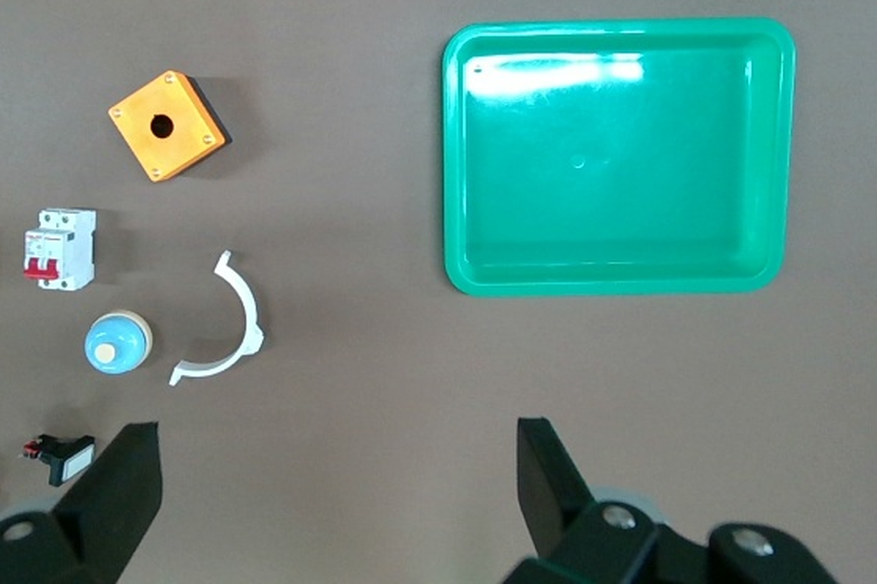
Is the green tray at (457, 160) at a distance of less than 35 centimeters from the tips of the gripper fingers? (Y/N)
N
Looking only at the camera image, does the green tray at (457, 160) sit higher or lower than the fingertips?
higher
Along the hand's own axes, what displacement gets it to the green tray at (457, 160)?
right: 9.1 centimeters / up: 5.7 centimeters / forward: 43.2 centimeters
